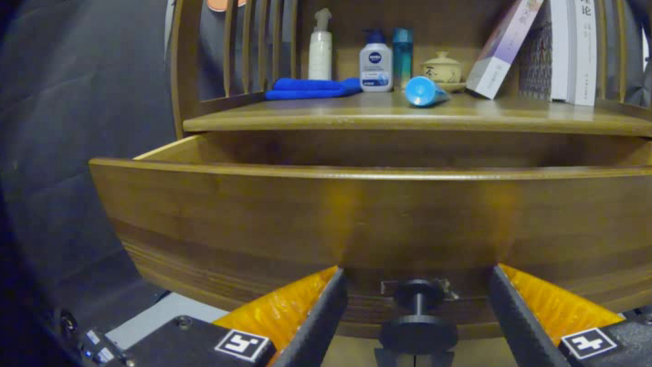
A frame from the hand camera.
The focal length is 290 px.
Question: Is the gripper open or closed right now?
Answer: Open

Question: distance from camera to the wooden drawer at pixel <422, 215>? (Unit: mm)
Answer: 129 millimeters

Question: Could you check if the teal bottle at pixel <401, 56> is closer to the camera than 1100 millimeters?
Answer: Yes

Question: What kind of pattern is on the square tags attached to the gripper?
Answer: Black and white marker patterns

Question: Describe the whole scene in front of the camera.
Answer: A wooden piece of furniture with a wide, curved-front drawer pulled out fills most of the view. On the shelf above it are several bottles, a blue cloth, a small lidded pot and some books. Two orange and black gripper fingers reach in from the bottom, on either side of the drawer's dark knob.

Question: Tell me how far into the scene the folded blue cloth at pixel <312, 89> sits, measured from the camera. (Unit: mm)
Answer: 445 millimeters

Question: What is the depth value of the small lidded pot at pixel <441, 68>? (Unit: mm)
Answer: 416 millimeters

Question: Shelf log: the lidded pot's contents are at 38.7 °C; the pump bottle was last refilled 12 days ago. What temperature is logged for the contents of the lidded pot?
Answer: 38.7 °C

